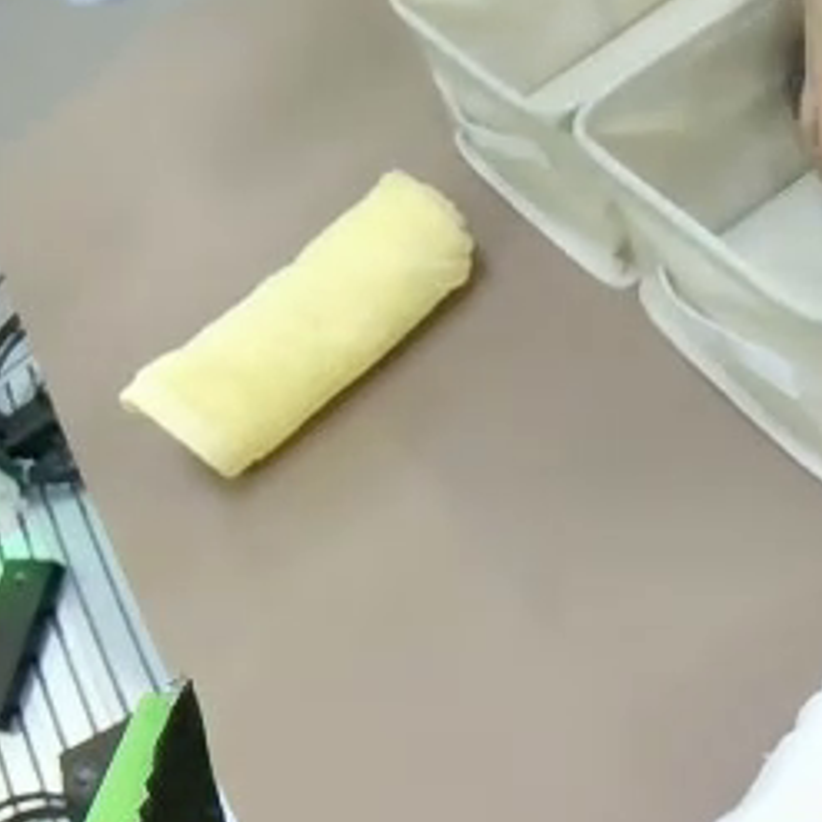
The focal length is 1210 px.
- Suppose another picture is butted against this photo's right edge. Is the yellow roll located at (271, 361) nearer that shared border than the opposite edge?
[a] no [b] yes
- [a]
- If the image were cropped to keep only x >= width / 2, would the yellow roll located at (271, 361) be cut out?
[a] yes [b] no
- [a]
